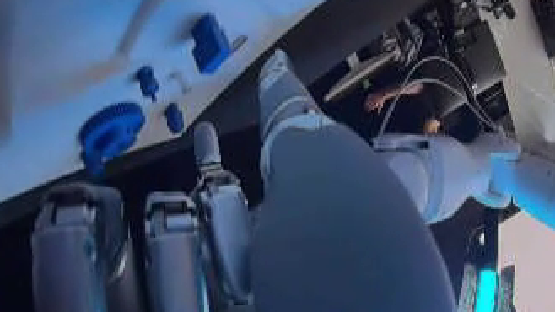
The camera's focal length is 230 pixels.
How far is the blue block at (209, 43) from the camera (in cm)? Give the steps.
Real size ≈ 2.4 cm
Edge pixels: (193, 51), (227, 35)
Apparent size = √((227 - 193)² + (51 - 35)²) = 38 px
Depth = focal length × real size / apparent size = 230 × 2.4 / 38 = 14.5 cm
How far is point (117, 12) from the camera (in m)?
0.09
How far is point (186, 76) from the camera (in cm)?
20.0
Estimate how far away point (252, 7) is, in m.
0.15
